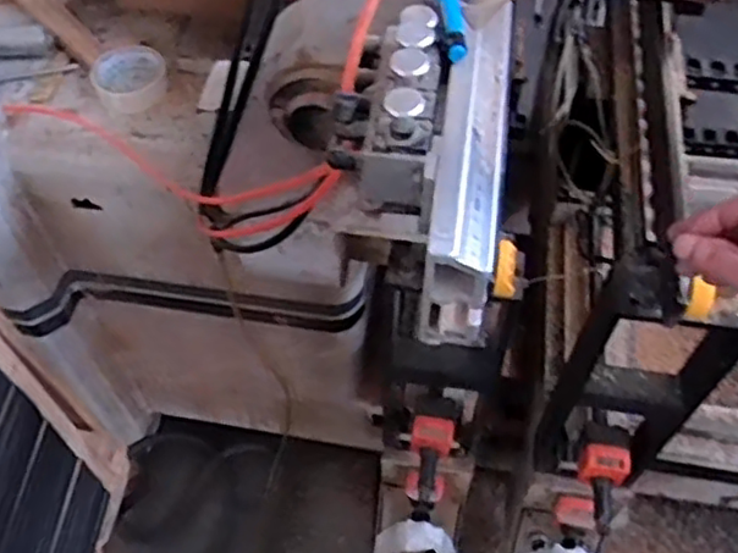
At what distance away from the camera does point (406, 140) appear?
0.376 m

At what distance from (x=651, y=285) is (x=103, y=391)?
100.7 centimetres

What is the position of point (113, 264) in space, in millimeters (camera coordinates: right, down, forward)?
(-376, -18, 1076)

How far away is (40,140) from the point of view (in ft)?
2.924

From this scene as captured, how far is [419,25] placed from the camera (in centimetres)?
38.5

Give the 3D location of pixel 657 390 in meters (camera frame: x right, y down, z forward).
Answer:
(0.325, 0.127, 0.885)

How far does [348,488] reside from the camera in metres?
1.622

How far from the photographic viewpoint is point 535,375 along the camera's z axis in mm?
1210

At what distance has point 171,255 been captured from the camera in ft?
3.334

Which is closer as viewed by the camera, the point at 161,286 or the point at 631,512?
the point at 161,286

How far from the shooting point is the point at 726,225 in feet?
1.762

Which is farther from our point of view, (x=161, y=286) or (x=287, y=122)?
(x=161, y=286)

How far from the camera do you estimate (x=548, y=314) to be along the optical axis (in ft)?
3.925

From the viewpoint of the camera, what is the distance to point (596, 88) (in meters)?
1.021

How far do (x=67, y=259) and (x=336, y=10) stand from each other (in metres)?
0.731

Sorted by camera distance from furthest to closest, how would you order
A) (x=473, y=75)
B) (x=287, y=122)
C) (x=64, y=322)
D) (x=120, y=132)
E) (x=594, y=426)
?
1. (x=64, y=322)
2. (x=594, y=426)
3. (x=120, y=132)
4. (x=287, y=122)
5. (x=473, y=75)

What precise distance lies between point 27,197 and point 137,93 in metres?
0.210

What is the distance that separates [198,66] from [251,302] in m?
0.340

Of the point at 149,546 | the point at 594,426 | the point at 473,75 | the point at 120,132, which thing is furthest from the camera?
the point at 149,546

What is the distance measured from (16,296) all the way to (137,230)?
21.6 cm

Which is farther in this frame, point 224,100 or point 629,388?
point 629,388

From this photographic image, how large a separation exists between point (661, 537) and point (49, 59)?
141.6 cm

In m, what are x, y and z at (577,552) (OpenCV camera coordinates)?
(0.290, 0.386, 1.098)
